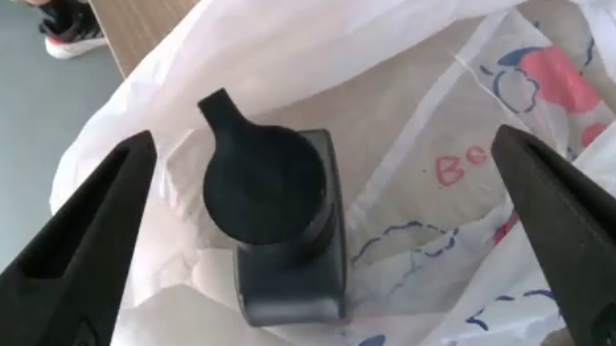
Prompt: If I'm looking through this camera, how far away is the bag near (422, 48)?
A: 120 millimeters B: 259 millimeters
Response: B

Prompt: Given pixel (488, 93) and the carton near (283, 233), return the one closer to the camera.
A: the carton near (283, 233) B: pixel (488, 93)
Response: A

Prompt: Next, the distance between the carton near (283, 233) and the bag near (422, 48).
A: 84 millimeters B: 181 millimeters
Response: B

